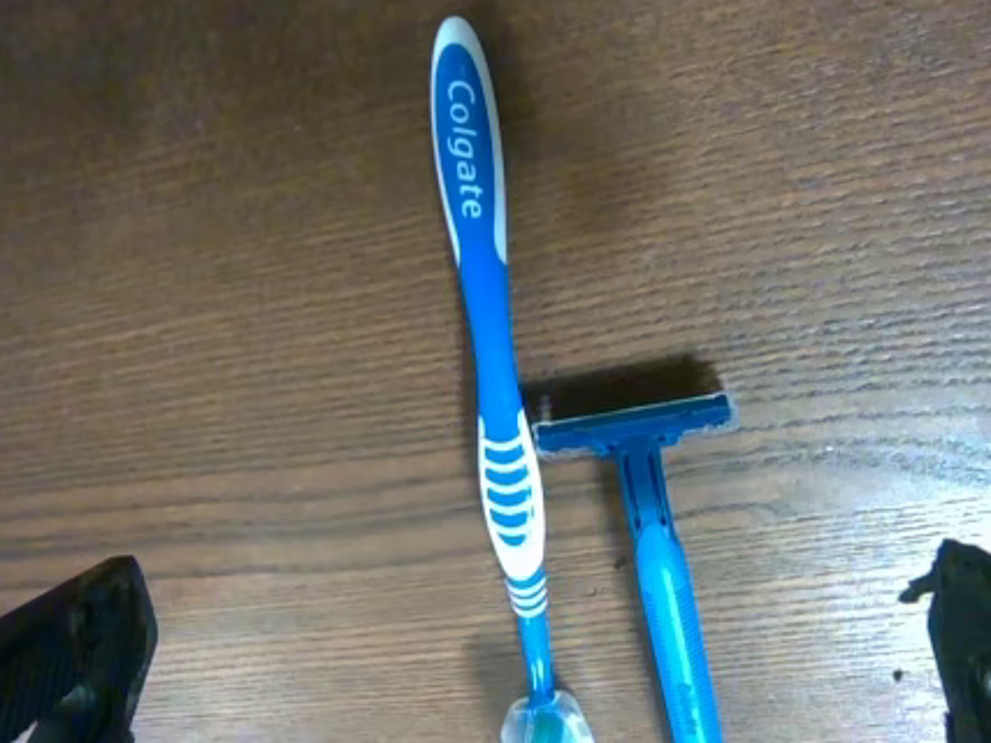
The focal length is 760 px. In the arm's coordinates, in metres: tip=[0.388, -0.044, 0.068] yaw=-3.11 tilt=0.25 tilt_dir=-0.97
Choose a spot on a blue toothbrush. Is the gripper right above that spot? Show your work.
Blue toothbrush: pixel (521, 525)
Spot straight below the gripper: (554, 422)
Offset right in the picture ≈ -0.007 m
Offset up in the picture ≈ -0.024 m
Picture right, in the arm's axes = (cos(yaw), sin(yaw)) = (cos(-3.11), sin(-3.11)) = (-1.000, -0.032)
Picture up, in the arm's axes = (-sin(yaw), cos(yaw)) = (0.032, -1.000)
Move = offset right × picture right + offset up × picture up = -0.007 × (-1.000, -0.032) + (-0.024) × (0.032, -1.000) = (0.006, 0.024) m
Target = tip + move = (0.388, -0.044) + (0.006, 0.024) = (0.394, -0.020) m
Distance to move = √(0.006² + 0.024²) = 0.025 m
Lined up (within 0.02 m)? 0.025 ≥ 0.02, so no
